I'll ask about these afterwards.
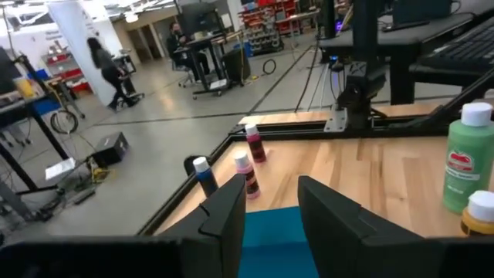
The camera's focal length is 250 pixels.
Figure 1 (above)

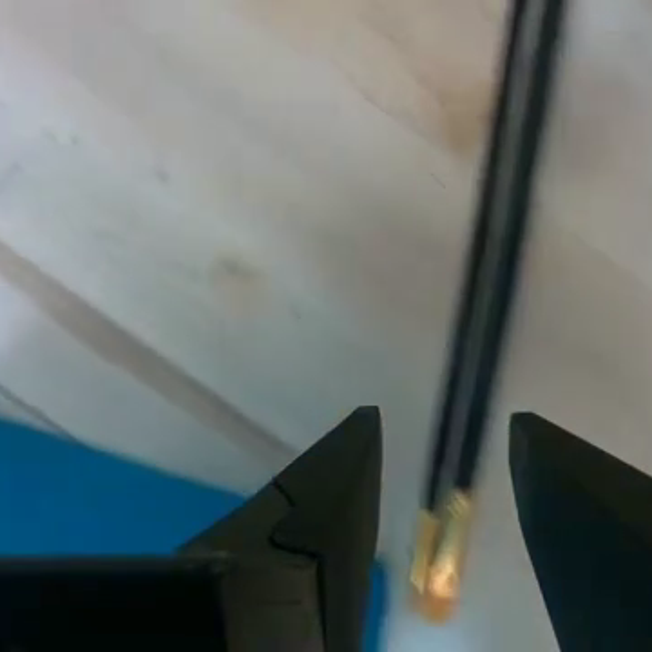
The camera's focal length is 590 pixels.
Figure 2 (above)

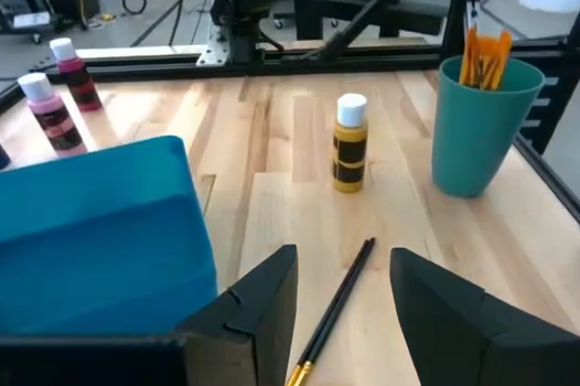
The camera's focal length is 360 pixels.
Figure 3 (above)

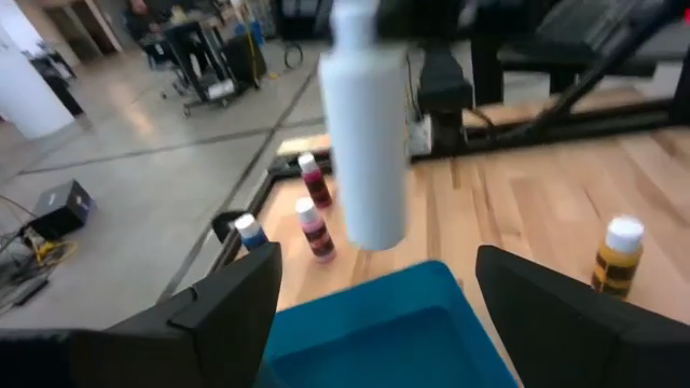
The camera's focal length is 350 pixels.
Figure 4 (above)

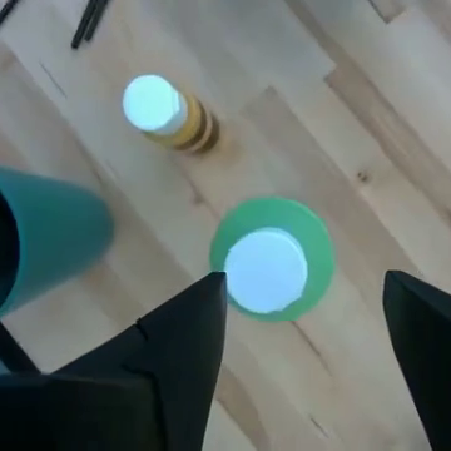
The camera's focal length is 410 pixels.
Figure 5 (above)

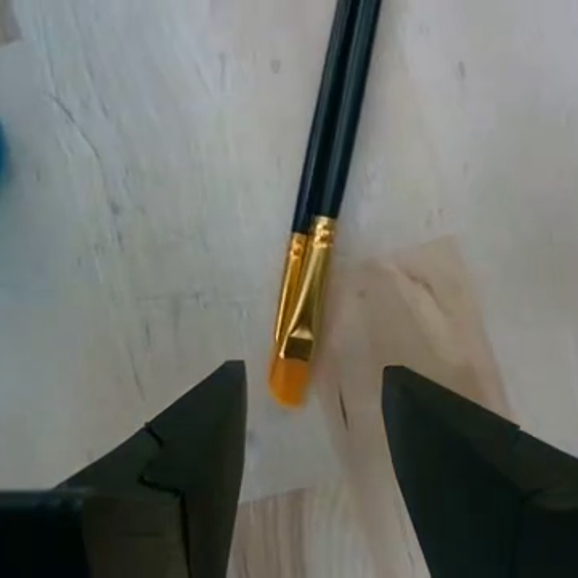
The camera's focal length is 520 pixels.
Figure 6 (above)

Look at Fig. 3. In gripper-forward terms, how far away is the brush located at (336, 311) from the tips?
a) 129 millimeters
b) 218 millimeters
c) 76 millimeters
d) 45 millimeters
a)
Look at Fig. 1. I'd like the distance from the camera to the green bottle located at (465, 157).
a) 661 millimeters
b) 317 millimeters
b)
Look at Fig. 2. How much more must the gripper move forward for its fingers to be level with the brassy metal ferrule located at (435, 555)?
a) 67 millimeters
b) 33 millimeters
b)
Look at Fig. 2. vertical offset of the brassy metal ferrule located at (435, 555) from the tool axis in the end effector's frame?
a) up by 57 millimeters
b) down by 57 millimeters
b)
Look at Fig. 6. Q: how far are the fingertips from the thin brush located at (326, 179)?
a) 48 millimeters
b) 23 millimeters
a)
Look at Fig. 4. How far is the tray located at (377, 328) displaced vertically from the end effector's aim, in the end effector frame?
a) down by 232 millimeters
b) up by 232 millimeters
a)
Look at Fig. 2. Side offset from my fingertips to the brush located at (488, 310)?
Right by 12 millimeters.
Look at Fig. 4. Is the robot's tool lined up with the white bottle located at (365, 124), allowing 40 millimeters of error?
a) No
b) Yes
b)
